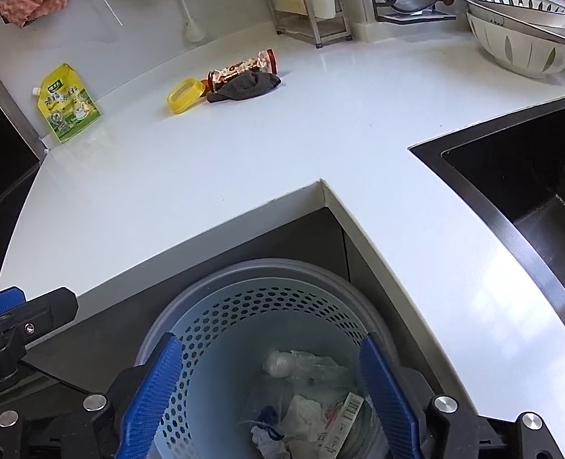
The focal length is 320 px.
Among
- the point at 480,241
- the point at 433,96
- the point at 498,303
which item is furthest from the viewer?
the point at 433,96

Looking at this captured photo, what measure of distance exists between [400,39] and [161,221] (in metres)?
0.558

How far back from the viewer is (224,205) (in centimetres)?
30.3

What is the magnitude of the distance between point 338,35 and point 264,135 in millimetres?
354

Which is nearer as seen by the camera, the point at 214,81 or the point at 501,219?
the point at 501,219

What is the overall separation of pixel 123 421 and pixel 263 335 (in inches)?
14.72

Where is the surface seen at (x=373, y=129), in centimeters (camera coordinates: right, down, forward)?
(10.0, -11.2, 33.1)

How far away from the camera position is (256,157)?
34.3 centimetres

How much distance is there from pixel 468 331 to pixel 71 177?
599mm

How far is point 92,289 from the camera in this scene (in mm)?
279

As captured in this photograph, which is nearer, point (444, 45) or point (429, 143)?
point (429, 143)

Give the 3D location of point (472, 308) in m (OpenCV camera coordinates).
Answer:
(0.127, 0.049, 0.181)

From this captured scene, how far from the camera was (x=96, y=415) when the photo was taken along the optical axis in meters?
0.061

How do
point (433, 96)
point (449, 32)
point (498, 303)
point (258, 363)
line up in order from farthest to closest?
1. point (449, 32)
2. point (258, 363)
3. point (433, 96)
4. point (498, 303)

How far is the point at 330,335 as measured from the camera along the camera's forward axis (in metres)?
0.384

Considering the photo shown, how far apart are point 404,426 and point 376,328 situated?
195 mm

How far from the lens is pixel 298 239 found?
0.351m

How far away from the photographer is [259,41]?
27.23 inches

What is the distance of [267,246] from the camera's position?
34.0cm

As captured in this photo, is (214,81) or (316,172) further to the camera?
(214,81)

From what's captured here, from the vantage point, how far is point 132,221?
1.078ft

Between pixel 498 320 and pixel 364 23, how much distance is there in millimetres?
572

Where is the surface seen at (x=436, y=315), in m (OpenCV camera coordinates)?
(0.101, 0.053, 0.185)
